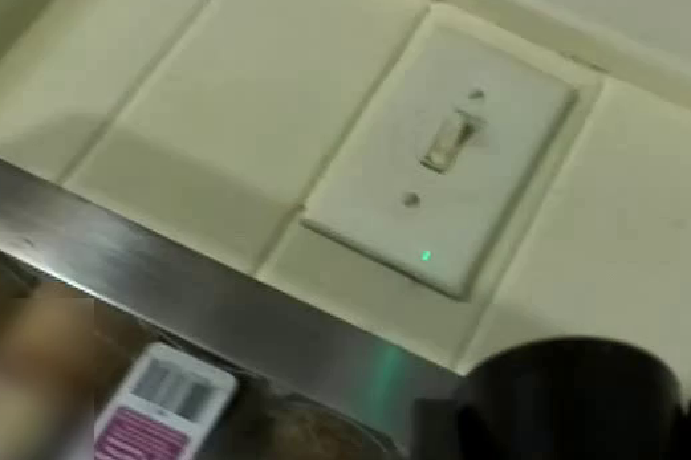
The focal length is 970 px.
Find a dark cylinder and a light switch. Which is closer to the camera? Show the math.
Dark cylinder: at (563, 418), depth: about 15.4 cm
Light switch: at (415, 192), depth: about 37.8 cm
Depths: 15.4 < 37.8
Closer: dark cylinder
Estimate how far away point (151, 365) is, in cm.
28.5
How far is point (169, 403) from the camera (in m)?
0.280
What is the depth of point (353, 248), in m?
0.370
